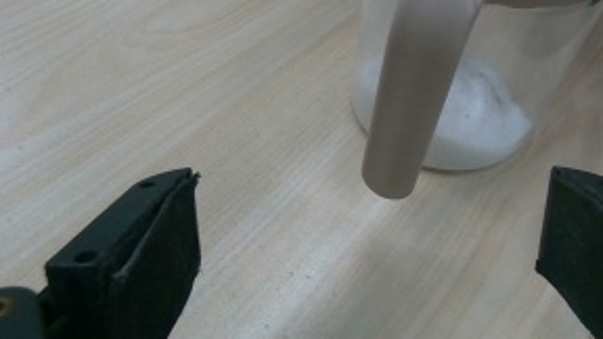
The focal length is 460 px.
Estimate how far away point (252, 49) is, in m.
0.22
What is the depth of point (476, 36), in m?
0.13
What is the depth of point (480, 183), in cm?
18.0
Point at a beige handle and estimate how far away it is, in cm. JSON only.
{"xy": [440, 1], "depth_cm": 10.2}
